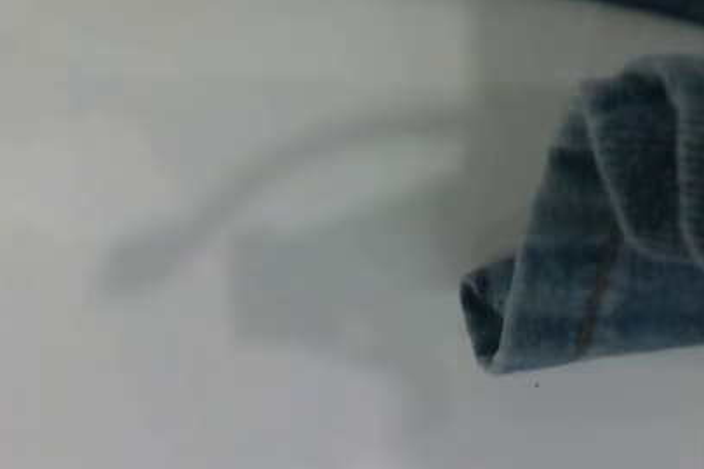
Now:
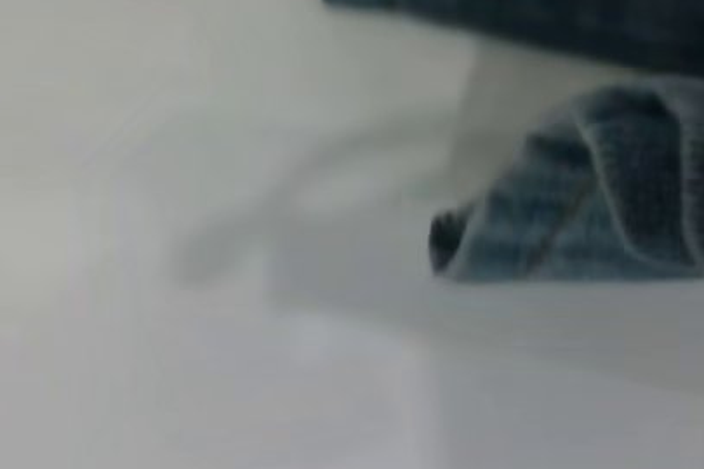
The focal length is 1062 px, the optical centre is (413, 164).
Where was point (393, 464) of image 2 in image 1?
[327, 387]
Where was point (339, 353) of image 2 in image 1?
[273, 261]
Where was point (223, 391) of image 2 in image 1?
[139, 297]
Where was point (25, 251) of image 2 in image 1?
out of view
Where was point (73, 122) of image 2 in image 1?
out of view
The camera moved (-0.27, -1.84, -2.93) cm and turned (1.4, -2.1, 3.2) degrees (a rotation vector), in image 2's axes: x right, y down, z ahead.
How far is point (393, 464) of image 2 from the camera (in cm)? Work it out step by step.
Match in image 1: (327, 387)
Lens distortion: small
Without the rotation = (327, 387) rotated by (-1.4, 2.1, -3.2) degrees = (379, 417)
Disparity in y = 417 - 464 = -47 px
Pixels from centre = 417 - 164 = 253 px
Depth = (focal length * move down - pixels from centre * move ahead) / disparity = (1062 * (-1.84) - 253 * (-2.93)) / (-47) = (-1954.08 - (-741.29)) / (-47) = -1212.79 / (-47) = 25.8 cm
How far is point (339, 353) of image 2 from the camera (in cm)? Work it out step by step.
Match in image 1: (273, 261)
Lens distortion: small
Without the rotation = (273, 261) rotated by (-1.4, 2.1, -3.2) degrees = (318, 293)
Disparity in y = 293 - 353 = -60 px
Pixels from centre = 293 - 164 = 129 px
Depth = (focal length * move down - pixels from centre * move ahead) / disparity = (1062 * (-1.84) - 129 * (-2.93)) / (-60) = (-1954.08 - (-377.97)) / (-60) = -1576.11 / (-60) = 26.3 cm
